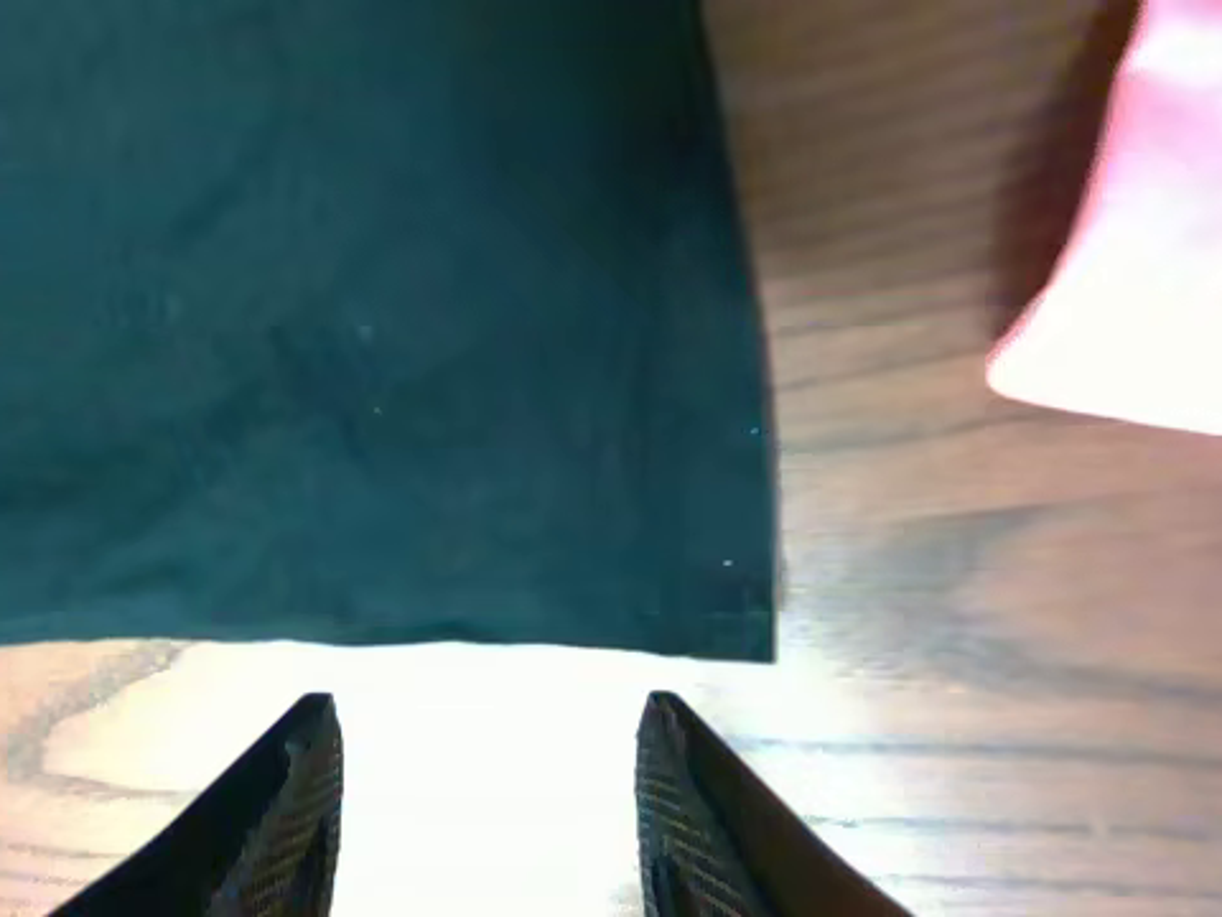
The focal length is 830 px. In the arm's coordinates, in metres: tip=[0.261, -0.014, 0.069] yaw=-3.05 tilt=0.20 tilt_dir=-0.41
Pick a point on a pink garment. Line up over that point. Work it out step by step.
Pink garment: at (1162, 340)
Going straight down, the gripper lands at: (561, 497)
Gap right in the picture ~ 0.093 m
Gap up in the picture ~ 0.041 m
Picture right, in the arm's axes = (cos(yaw), sin(yaw)) = (cos(-3.05), sin(-3.05)) = (-0.996, -0.091)
Picture up, in the arm's axes = (-sin(yaw), cos(yaw)) = (0.091, -0.996)
Move = gap right * picture right + gap up * picture up = 0.093 * (-0.996, -0.091) + 0.041 * (0.091, -0.996) = (-0.089, -0.049) m
Goal = tip + move = (0.261, -0.014) + (-0.089, -0.049) = (0.172, -0.063) m
Length of the move = sqrt((-0.089)**2 + (-0.049)**2) = 0.102 m
Already lined up (within 0.02 m)? 0.102 >= 0.02, so no
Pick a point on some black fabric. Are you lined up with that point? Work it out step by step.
Black fabric: at (222, 334)
Going straight down, the gripper lands at: (561, 497)
Gap right in the picture ~ -0.072 m
Gap up in the picture ~ 0.031 m
Picture right, in the arm's axes = (cos(yaw), sin(yaw)) = (cos(-3.05), sin(-3.05)) = (-0.996, -0.091)
Picture up, in the arm's axes = (-sin(yaw), cos(yaw)) = (0.091, -0.996)
Move = gap right * picture right + gap up * picture up = -0.072 * (-0.996, -0.091) + 0.031 * (0.091, -0.996) = (0.075, -0.024) m
Goal = tip + move = (0.261, -0.014) + (0.075, -0.024) = (0.336, -0.038) m
Length of the move = sqrt(0.075**2 + (-0.024)**2) = 0.079 m
Lined up (within 0.02 m)? 0.079 >= 0.02, so no
